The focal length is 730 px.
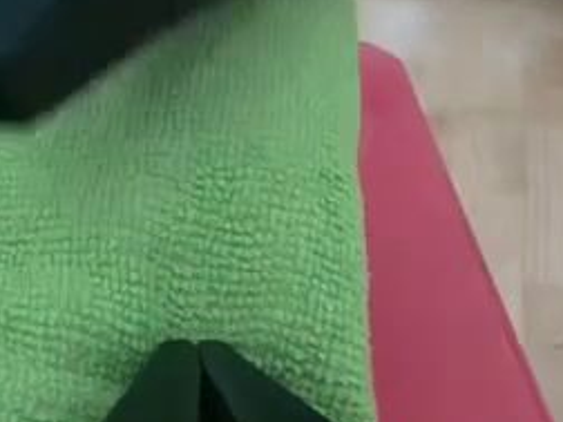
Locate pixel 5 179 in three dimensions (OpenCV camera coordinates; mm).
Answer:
(-53, -6, 132)

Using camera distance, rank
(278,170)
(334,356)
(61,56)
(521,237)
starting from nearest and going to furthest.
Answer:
(61,56) < (334,356) < (278,170) < (521,237)

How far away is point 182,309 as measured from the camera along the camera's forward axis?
11.6 cm

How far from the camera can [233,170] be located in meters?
0.130

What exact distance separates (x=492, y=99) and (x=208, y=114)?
9.97 inches

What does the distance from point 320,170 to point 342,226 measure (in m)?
0.012

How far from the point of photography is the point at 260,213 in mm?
125

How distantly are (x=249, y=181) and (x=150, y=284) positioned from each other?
0.084 feet

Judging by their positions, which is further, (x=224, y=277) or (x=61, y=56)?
(x=224, y=277)

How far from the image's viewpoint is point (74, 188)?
131mm

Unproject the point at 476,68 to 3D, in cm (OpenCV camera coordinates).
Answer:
(9.3, -7.0, 38.9)

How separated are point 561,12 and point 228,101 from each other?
1.196 feet

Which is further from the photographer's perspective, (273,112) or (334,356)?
(273,112)

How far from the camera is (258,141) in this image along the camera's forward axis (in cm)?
13.5

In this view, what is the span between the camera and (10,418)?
0.101 metres

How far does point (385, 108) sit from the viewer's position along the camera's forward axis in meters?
0.225

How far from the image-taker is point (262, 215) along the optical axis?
125 millimetres

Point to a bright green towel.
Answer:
[36, 291]
